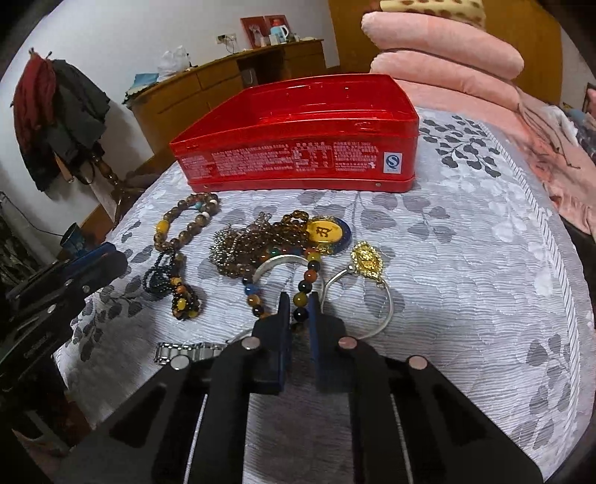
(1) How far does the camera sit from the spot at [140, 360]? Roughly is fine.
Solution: 5 inches
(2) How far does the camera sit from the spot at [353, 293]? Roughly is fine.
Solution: 5 inches
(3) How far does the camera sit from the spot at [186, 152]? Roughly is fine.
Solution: 8 inches
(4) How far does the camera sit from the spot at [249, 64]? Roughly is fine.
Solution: 59 inches
